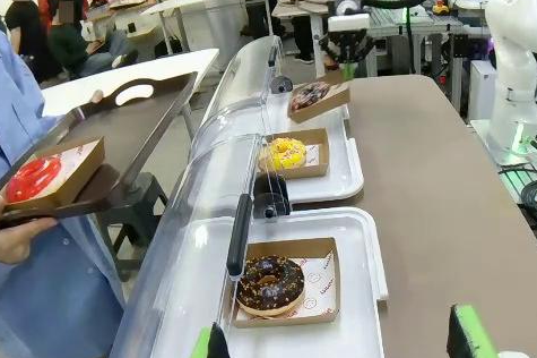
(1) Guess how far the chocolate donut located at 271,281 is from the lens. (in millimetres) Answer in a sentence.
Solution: The chocolate donut located at 271,281 is at a depth of 519 millimetres.
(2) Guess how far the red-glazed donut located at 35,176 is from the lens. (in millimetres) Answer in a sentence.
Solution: The red-glazed donut located at 35,176 is at a depth of 414 millimetres.
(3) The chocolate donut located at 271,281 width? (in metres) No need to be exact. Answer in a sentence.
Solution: The chocolate donut located at 271,281 is roughly 0.08 metres across.
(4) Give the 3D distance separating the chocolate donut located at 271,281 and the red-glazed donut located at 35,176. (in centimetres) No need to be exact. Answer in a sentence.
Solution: The vector from the chocolate donut located at 271,281 to the red-glazed donut located at 35,176 has a length of 32 centimetres.
